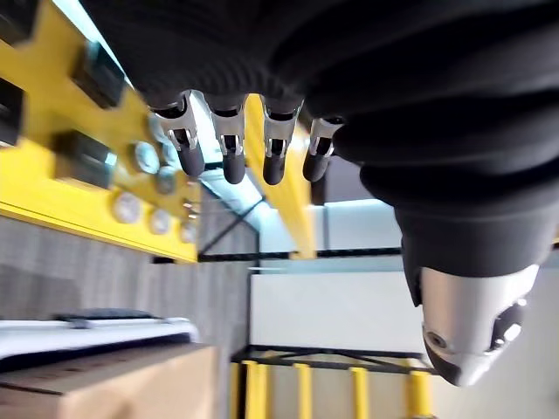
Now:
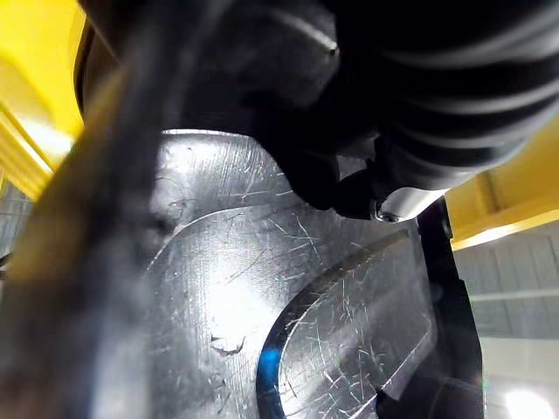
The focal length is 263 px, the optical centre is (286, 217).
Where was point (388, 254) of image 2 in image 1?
out of view
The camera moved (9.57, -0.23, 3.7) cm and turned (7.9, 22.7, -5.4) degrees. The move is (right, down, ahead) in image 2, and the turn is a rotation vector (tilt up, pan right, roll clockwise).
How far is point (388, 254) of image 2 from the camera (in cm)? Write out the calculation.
Match in image 1: out of view, so can't triangulate
Depth by eye: about 12.7 cm
